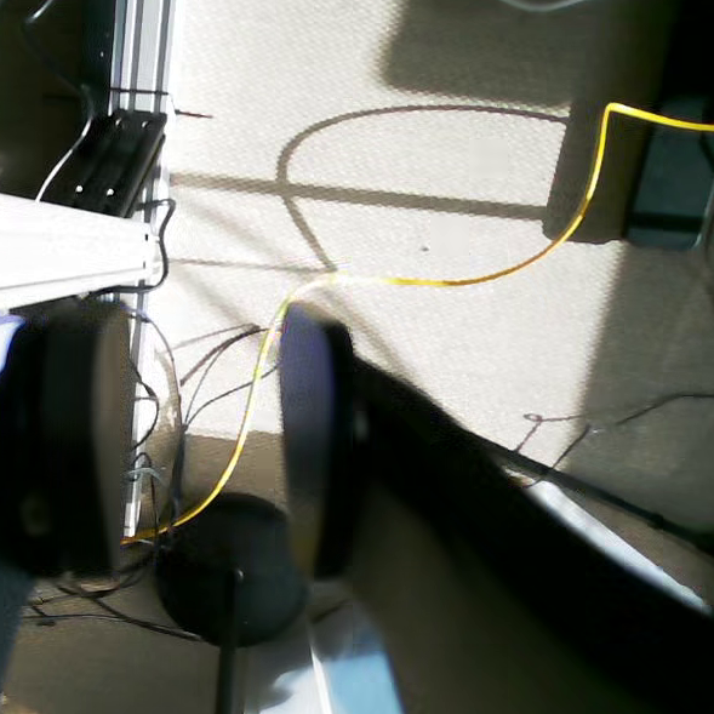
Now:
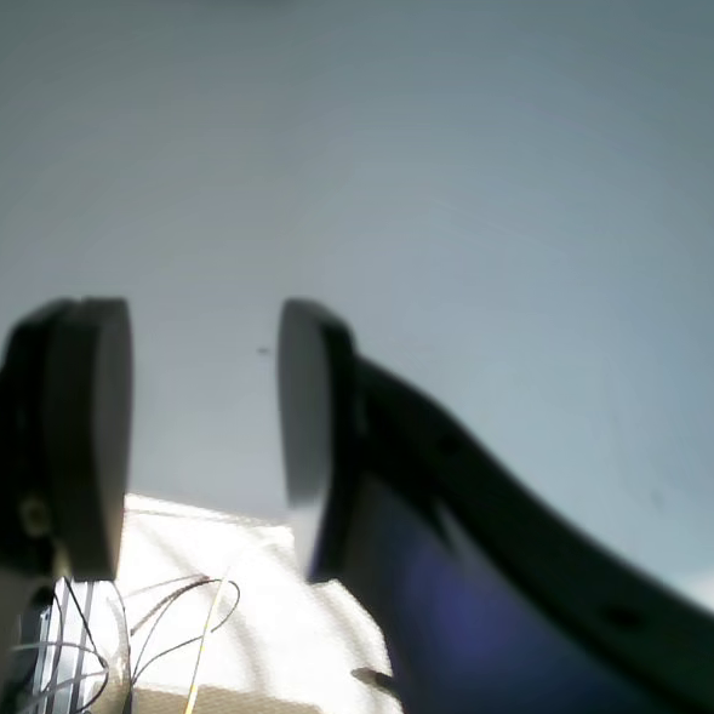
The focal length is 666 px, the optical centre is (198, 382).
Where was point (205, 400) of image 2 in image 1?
out of view
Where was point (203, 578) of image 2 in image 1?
[252, 328]
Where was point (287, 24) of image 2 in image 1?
out of view
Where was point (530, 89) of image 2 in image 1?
out of view
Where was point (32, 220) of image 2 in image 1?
out of view
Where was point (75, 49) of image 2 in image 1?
out of view
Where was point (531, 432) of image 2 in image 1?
out of view
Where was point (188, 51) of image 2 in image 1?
out of view
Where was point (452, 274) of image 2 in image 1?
out of view
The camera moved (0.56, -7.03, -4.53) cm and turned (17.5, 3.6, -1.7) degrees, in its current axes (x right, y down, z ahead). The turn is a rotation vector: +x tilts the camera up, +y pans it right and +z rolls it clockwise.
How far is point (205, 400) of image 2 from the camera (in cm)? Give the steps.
Match in image 1: out of view, so can't triangulate
Depth by eye ≈ 17.5 cm
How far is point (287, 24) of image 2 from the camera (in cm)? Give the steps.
Match in image 1: out of view, so can't triangulate
Depth by eye ≈ 18.2 cm
